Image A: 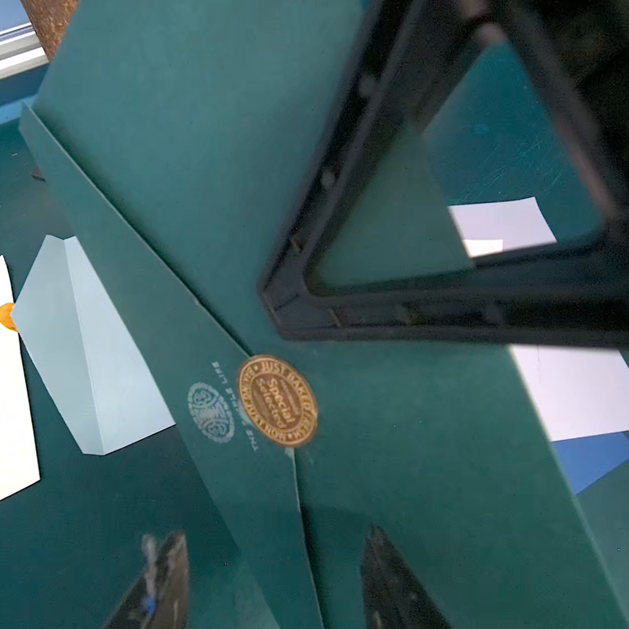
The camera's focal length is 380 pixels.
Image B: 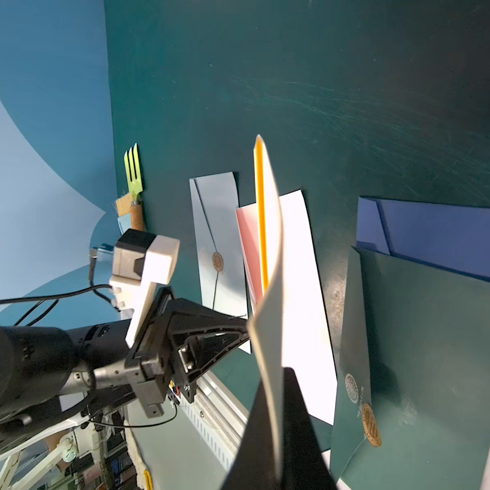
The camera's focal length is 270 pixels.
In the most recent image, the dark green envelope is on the right.
